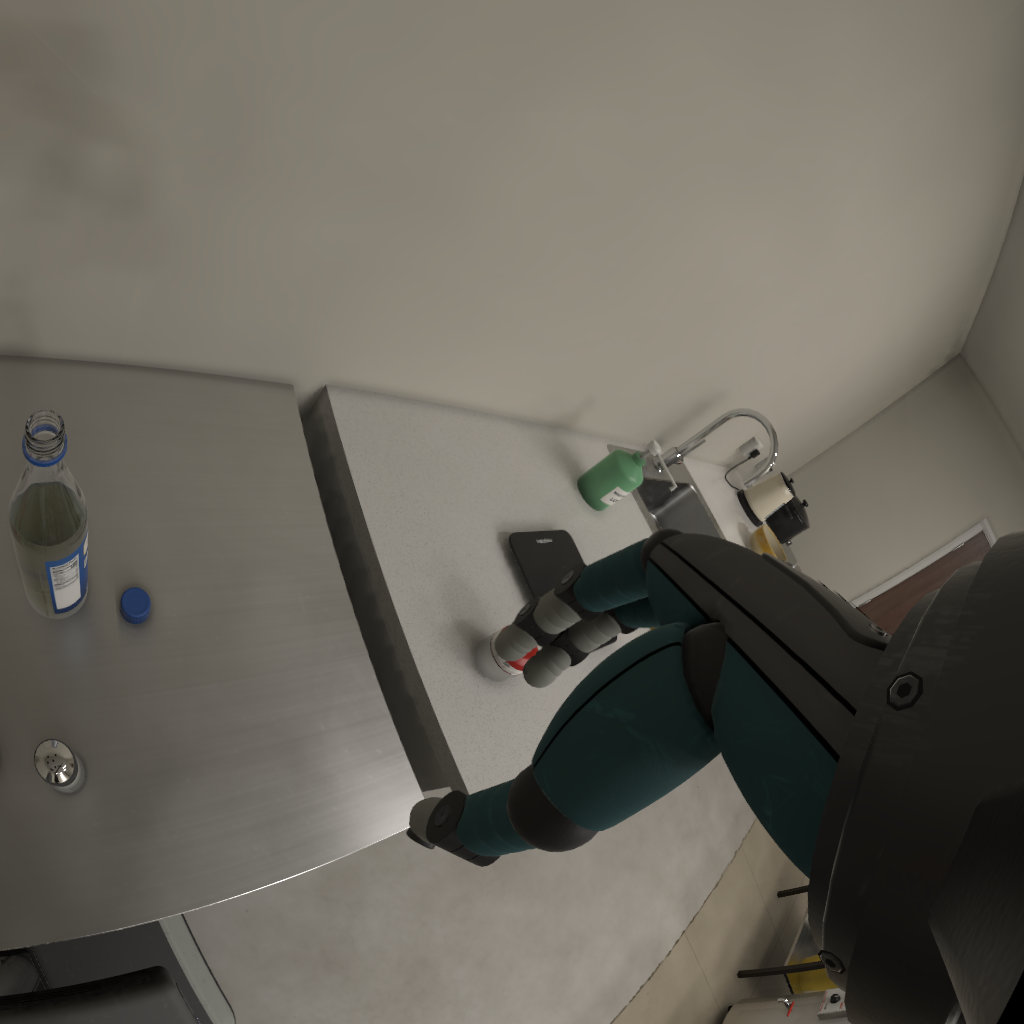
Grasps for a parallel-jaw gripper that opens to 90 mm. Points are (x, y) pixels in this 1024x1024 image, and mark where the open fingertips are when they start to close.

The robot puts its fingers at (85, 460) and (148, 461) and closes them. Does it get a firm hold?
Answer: No

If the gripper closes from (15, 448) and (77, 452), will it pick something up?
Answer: Yes

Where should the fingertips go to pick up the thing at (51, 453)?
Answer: [[4, 452], [85, 475]]

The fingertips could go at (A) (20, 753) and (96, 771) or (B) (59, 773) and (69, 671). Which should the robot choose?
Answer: A

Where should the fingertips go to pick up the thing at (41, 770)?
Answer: [[39, 791], [76, 737]]

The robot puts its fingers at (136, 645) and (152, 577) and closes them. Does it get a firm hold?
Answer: Yes

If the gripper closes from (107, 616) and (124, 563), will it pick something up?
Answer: No

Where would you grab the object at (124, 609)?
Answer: [[130, 574], [139, 642]]

